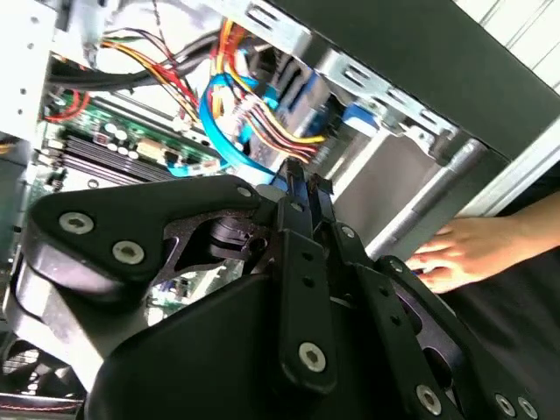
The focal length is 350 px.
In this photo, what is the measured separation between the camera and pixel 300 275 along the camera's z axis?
0.273ft

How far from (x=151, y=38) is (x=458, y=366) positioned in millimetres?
282

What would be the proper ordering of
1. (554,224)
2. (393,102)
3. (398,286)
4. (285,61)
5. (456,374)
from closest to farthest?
(456,374)
(398,286)
(393,102)
(285,61)
(554,224)

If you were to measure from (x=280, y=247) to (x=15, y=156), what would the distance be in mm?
346

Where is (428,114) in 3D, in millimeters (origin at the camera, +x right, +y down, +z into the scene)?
(73, -47, 170)

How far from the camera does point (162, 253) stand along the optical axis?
0.074 metres

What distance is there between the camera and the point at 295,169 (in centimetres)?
15.5

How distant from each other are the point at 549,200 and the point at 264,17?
51.6 cm

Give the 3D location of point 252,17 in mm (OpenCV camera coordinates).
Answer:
(-11, -75, 134)

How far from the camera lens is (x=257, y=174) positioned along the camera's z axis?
0.155 meters

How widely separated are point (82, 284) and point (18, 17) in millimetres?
122

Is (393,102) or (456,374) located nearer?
(456,374)

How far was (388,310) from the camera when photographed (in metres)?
0.087

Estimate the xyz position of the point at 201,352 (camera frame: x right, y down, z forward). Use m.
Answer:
(-0.014, 0.026, 0.063)

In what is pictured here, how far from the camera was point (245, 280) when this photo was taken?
86mm

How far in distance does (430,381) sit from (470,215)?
0.456 metres

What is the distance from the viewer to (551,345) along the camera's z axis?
0.532 metres

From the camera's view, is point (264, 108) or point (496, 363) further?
point (264, 108)

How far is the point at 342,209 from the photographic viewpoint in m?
0.311

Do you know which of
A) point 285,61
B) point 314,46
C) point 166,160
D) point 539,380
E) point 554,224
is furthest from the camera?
point 539,380

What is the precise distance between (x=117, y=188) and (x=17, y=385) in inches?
14.19

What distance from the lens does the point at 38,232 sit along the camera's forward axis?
0.208ft

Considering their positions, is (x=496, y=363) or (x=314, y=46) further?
(x=314, y=46)
